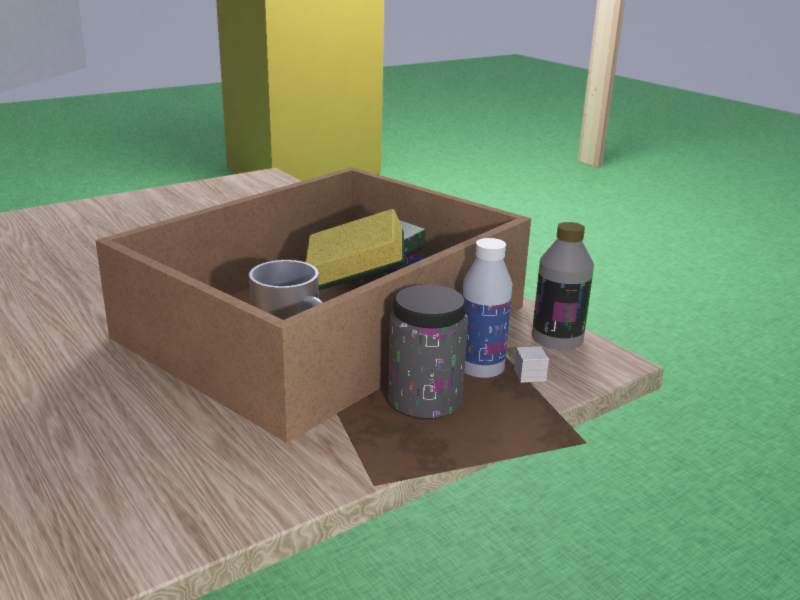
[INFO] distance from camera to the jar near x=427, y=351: 76.7 centimetres
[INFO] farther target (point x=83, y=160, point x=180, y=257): point x=83, y=160
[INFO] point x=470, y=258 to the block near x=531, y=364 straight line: 13.8 centimetres
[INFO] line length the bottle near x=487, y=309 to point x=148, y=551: 40.0 centimetres
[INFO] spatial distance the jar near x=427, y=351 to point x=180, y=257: 36.2 centimetres
